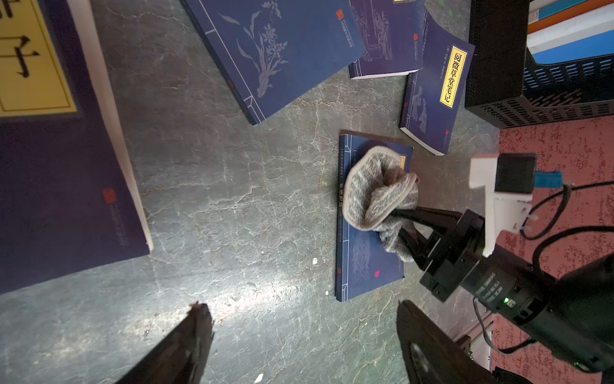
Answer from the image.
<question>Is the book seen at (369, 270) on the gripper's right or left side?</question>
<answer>right</answer>
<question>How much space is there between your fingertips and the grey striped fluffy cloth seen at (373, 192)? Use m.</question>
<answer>Around 0.182 m to the grey striped fluffy cloth seen at (373, 192).</answer>
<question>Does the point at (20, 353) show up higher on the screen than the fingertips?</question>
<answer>No.</answer>
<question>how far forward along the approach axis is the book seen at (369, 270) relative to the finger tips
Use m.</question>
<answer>Something like 0.148 m.</answer>
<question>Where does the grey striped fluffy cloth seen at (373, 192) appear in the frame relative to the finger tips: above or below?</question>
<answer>In the frame, the grey striped fluffy cloth seen at (373, 192) is above the finger tips.</answer>
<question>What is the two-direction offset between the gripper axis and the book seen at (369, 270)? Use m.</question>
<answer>To center the book seen at (369, 270) on the tool axis, the gripper moves 0.086 m right and 0.129 m down.</answer>
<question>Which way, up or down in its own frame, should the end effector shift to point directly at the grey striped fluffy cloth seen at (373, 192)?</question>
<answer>In the gripper's own frame, the vertical direction toward the grey striped fluffy cloth seen at (373, 192) is down.</answer>
